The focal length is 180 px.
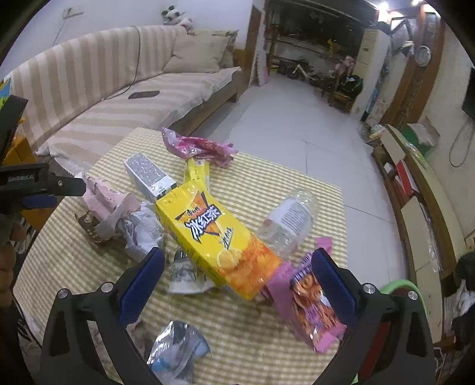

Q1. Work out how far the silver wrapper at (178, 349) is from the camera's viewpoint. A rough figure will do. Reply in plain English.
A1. From where the picture was taken, the silver wrapper at (178, 349) is about 12 cm away.

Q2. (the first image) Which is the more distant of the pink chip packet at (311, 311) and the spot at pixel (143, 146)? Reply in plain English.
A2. Of the pink chip packet at (311, 311) and the spot at pixel (143, 146), the more distant from the viewpoint is the spot at pixel (143, 146).

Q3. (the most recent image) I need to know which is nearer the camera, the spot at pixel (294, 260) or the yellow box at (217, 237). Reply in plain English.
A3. Comparing how far the spot at pixel (294, 260) and the yellow box at (217, 237) are from the camera, the nearer is the yellow box at (217, 237).

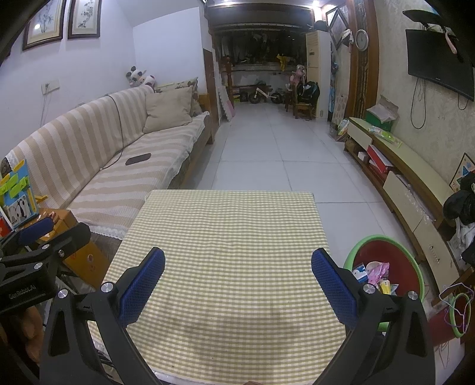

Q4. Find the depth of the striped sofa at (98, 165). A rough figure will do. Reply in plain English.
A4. From the viewpoint of this photo, the striped sofa at (98, 165) is 91 cm away.

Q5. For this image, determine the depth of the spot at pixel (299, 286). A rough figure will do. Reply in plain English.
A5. The z-distance from the camera to the spot at pixel (299, 286) is 32 cm.

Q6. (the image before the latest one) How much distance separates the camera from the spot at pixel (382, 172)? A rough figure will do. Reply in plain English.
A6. The z-distance from the camera to the spot at pixel (382, 172) is 129 cm.

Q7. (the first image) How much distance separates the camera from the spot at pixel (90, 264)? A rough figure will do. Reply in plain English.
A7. The range from the camera to the spot at pixel (90, 264) is 19 cm.

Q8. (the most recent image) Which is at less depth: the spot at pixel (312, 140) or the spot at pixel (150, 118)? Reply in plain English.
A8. For the spot at pixel (312, 140) versus the spot at pixel (150, 118), closer to the camera is the spot at pixel (150, 118).

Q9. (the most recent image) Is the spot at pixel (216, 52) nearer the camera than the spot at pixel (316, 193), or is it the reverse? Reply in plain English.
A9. In the comparison between the spot at pixel (216, 52) and the spot at pixel (316, 193), the closer to the camera is the spot at pixel (316, 193).

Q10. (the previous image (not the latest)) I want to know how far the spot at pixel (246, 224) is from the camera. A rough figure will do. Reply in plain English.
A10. Along the camera's viewing axis, the spot at pixel (246, 224) is 27 cm out.

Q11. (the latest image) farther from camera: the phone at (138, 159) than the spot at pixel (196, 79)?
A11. No

